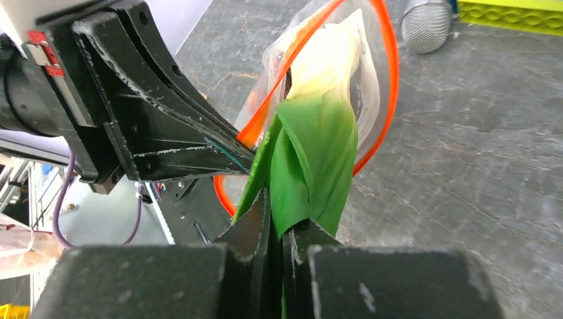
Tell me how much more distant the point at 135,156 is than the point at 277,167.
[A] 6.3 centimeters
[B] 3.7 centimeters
A
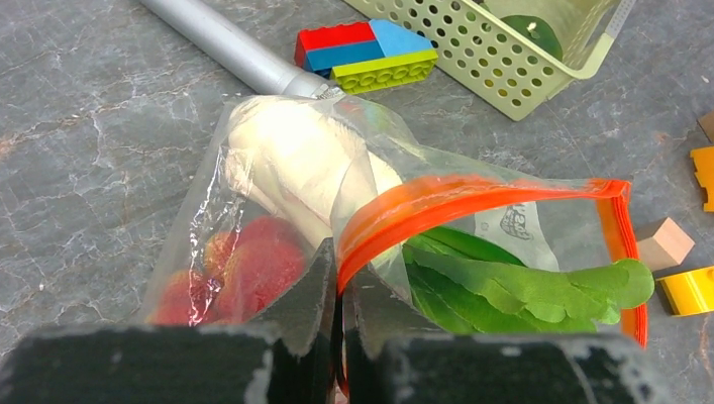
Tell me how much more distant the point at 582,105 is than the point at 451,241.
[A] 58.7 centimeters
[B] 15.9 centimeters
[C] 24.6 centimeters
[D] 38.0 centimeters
C
